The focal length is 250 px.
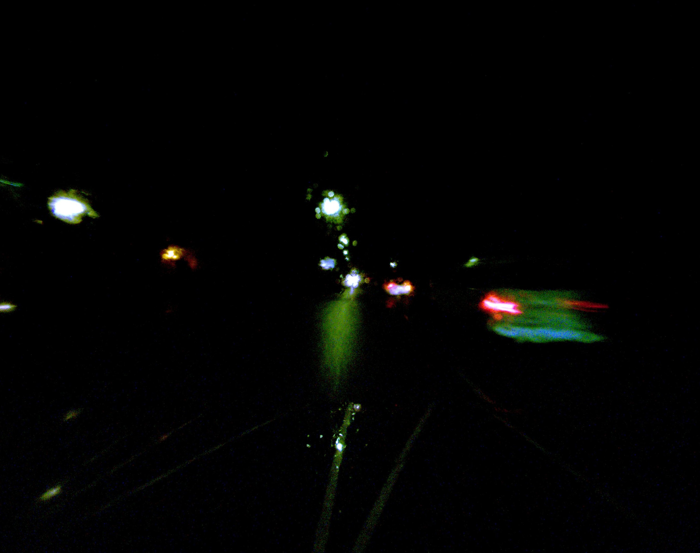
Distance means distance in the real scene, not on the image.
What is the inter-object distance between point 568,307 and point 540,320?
1.60 feet

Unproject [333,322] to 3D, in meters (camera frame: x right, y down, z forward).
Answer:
(-0.66, 1.58, 9.01)

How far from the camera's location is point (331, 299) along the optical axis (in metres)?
17.9

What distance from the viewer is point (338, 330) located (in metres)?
7.81

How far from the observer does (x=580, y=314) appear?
407cm

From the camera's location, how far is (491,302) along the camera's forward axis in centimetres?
509

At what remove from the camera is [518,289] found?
4341mm

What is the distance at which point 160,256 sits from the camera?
99.5 feet

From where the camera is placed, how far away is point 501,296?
15.7ft

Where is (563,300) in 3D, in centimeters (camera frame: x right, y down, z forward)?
(352, 36, 408)

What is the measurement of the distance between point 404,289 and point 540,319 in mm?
15145

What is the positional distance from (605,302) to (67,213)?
345 inches

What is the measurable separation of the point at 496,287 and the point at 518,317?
1.11m

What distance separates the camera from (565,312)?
4016 millimetres

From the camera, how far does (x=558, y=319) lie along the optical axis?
409 cm

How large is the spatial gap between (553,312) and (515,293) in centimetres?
60

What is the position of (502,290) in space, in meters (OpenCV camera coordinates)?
(3.31, 0.24, 5.39)

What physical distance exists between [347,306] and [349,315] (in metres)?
2.83
